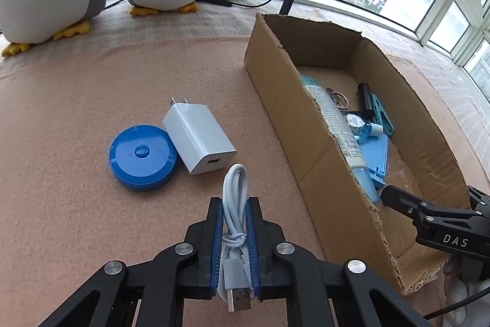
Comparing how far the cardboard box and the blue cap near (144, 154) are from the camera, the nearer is the blue cap.
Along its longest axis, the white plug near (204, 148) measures 5.3cm.
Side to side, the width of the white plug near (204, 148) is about 3.4cm.
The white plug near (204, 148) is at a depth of 14.0cm.
